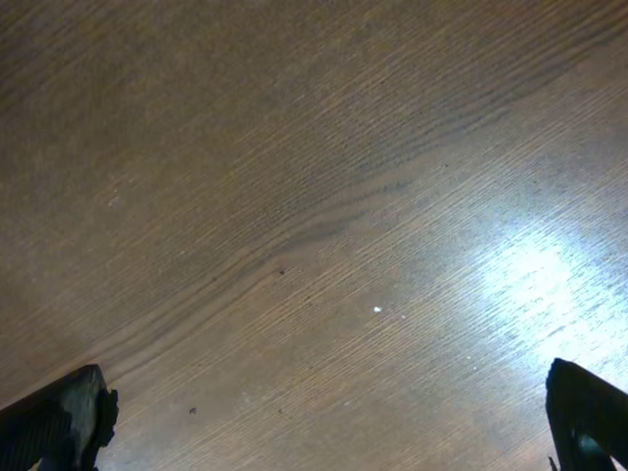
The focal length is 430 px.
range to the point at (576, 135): 10.6 in
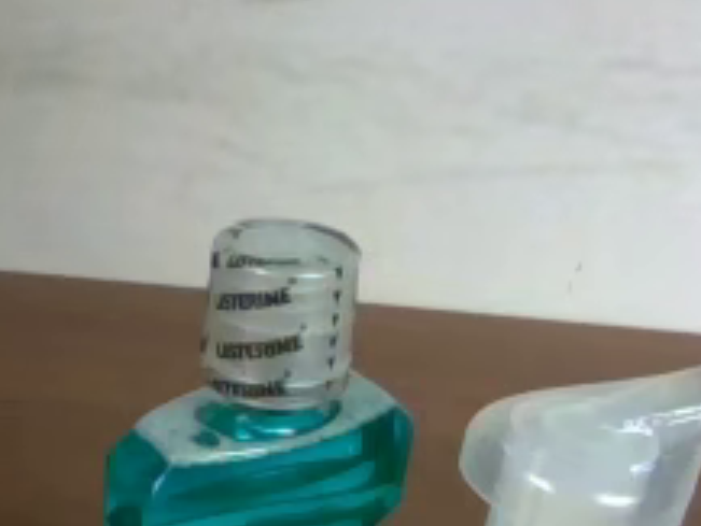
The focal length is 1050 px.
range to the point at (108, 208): 24.3 in
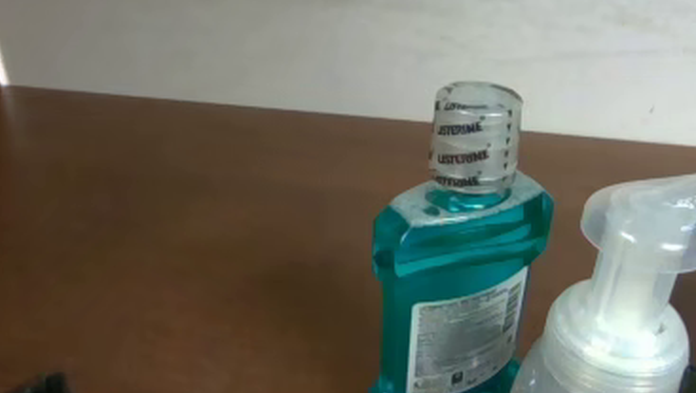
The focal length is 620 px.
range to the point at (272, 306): 15.2 in
